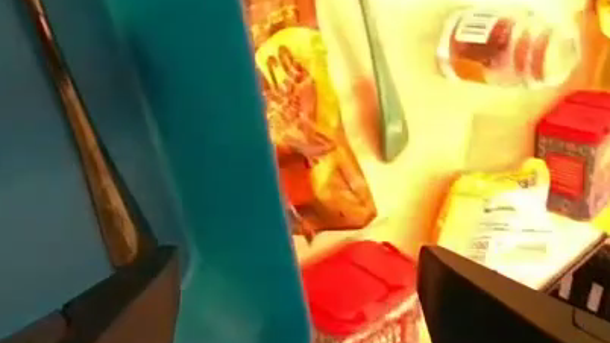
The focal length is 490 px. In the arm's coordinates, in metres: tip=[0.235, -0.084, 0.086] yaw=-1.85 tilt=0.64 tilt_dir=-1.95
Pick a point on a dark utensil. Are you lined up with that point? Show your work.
Dark utensil: pixel (78, 128)
Where the gripper would land if lowered straight down: (140, 154)
Error right in the image ≈ -0.019 m
Error up in the image ≈ 0.012 m
Image right, in the arm's axes = (cos(yaw), sin(yaw)) = (cos(-1.85), sin(-1.85)) = (-0.276, -0.961)
Image up, in the arm's axes = (-sin(yaw), cos(yaw)) = (0.961, -0.276)
Move = error right · image right + error up · image up = -0.019 · (-0.276, -0.961) + 0.012 · (0.961, -0.276) = (0.017, 0.015) m
Target = tip + move = (0.235, -0.084) + (0.017, 0.015) = (0.252, -0.069) m
Length of the move = √(0.017² + 0.015²) = 0.023 m
Lined up (within 0.02 m)? 0.023 ≥ 0.02, so no
